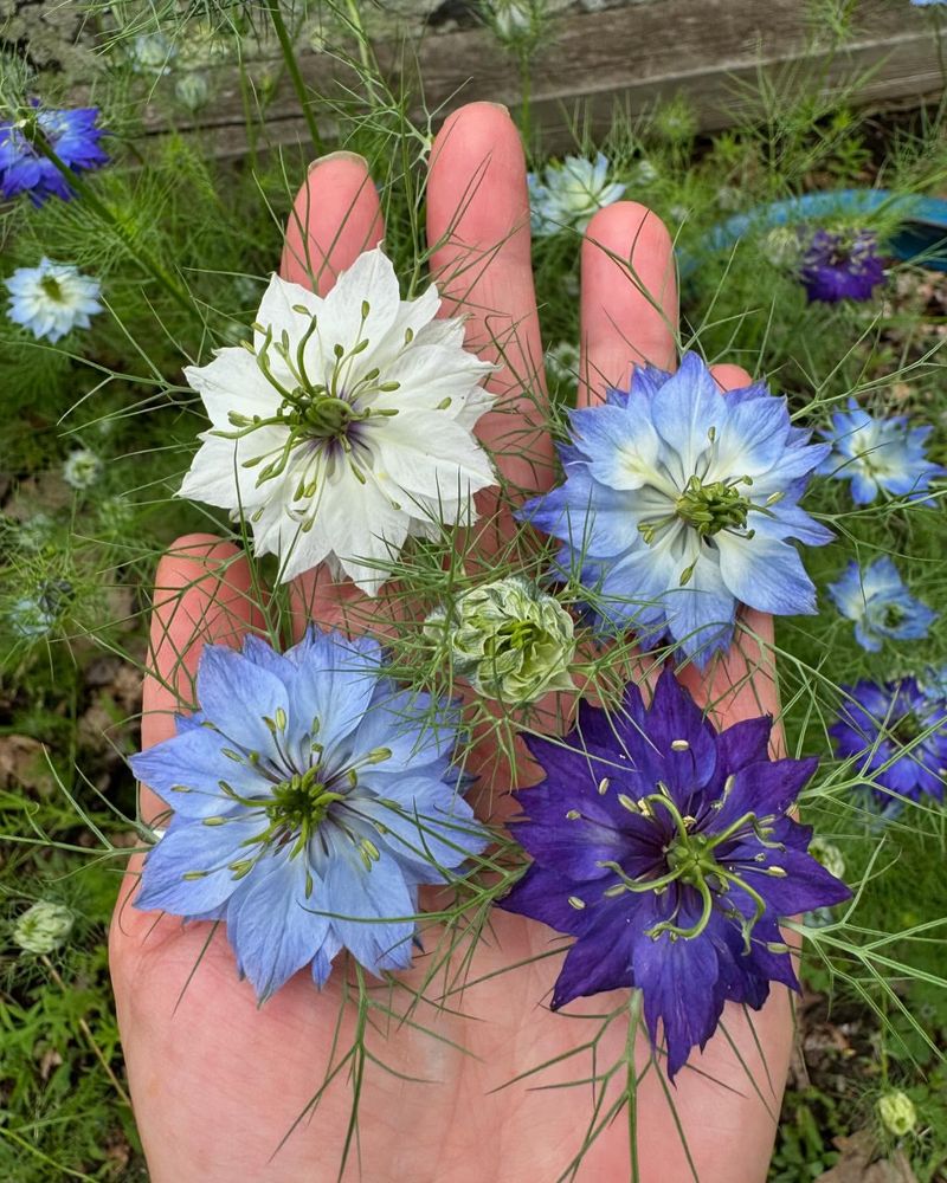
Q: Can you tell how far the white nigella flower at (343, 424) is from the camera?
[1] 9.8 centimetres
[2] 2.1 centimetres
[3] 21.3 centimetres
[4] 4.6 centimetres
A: [3] 21.3 centimetres
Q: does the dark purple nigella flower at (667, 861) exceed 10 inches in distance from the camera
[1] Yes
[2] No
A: [2] No
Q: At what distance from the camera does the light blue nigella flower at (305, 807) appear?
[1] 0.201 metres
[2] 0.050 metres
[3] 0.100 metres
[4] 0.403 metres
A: [1] 0.201 metres
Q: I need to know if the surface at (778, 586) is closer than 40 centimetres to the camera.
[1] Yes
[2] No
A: [1] Yes
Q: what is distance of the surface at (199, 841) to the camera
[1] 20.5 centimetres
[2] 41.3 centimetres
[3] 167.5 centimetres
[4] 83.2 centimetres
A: [1] 20.5 centimetres
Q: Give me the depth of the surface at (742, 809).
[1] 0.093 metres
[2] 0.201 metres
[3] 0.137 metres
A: [2] 0.201 metres
